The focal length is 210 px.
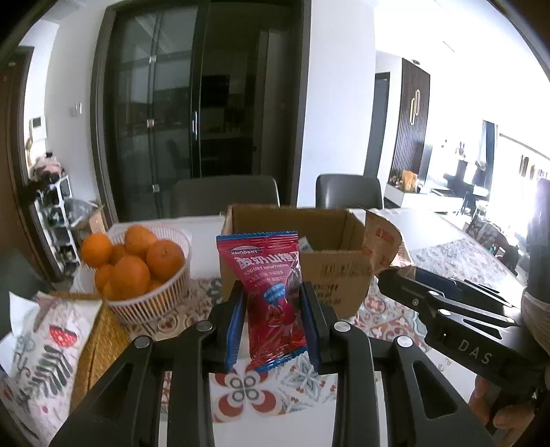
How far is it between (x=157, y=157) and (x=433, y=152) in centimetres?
363.5

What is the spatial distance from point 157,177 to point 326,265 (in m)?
1.518

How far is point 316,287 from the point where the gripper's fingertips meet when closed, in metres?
0.179

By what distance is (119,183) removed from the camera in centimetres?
130.7

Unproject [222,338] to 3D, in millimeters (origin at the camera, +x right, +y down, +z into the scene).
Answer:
(-19, 40, 73)

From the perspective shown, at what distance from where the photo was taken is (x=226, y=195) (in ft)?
2.219

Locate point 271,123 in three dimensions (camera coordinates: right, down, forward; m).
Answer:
(-0.011, -0.860, 1.493)

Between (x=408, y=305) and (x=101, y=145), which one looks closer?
(x=408, y=305)

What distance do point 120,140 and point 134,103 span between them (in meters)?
0.295

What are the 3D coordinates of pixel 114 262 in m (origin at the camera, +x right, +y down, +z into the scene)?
(-0.330, 0.060, 0.350)

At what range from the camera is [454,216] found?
2.742 metres

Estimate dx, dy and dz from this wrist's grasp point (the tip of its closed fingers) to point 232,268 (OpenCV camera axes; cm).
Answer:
(-2.1, -1.7, -2.1)

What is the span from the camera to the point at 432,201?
2.479m

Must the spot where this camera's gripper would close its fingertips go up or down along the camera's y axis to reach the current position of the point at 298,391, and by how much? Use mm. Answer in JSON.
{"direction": "down", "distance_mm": 184}

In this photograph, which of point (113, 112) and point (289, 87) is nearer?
point (113, 112)

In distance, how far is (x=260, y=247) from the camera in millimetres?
117

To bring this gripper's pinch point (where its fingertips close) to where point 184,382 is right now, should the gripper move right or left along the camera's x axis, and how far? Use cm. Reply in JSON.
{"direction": "left", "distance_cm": 2.7}

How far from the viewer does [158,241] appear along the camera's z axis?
0.321 meters

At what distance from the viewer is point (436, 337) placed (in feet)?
0.227

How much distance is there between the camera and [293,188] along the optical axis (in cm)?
157.9

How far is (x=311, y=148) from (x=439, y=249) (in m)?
1.141

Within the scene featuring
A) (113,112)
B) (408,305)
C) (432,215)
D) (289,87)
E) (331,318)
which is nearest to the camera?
(331,318)

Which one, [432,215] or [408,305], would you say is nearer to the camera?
[408,305]

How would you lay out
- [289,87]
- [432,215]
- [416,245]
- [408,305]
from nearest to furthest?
[408,305] < [416,245] < [432,215] < [289,87]

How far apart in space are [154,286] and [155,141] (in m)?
1.365

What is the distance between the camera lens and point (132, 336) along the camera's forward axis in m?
0.274

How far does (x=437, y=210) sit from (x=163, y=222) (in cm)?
357.0
